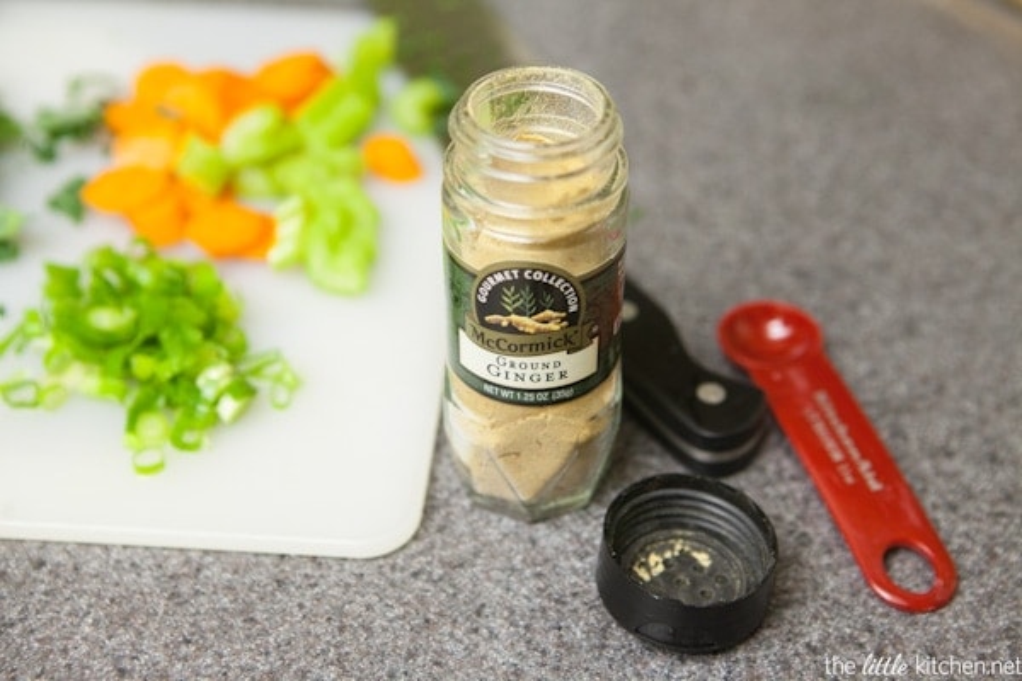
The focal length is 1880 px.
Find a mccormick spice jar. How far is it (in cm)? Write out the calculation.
Position in the image: (535, 288)
Edge pixels: (532, 520), (535, 67)
Size in the image = √((535 − 532)² + (520 − 67)²) = 453 px
True size ≈ 10.0 cm
Distance = focal length × true size ÷ size in the image = 1880 × 10.0 ÷ 453 = 41.5 cm
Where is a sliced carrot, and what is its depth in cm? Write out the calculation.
Position in the image: (123, 188)
Edge pixels: (82, 196), (169, 177)
Size in the image = √((169 − 82)² + (196 − 177)²) = 89 px
True size ≈ 2.5 cm
Distance = focal length × true size ÷ size in the image = 1880 × 2.5 ÷ 89 = 52.8 cm
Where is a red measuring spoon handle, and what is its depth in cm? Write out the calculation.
Position in the image: (857, 479)
Edge pixels: (789, 363), (935, 608)
Size in the image = √((935 − 789)² + (608 − 363)²) = 285 px
True size ≈ 7.0 cm
Distance = focal length × true size ÷ size in the image = 1880 × 7.0 ÷ 285 = 46.2 cm
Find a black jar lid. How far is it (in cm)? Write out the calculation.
Position in the image: (687, 562)
Edge pixels: (612, 503), (760, 622)
Size in the image = √((760 − 612)² + (622 − 503)²) = 190 px
True size ≈ 4.4 cm
Distance = focal length × true size ÷ size in the image = 1880 × 4.4 ÷ 190 = 43.5 cm
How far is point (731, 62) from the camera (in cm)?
62.4
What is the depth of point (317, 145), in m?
0.554
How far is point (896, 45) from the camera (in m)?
0.632
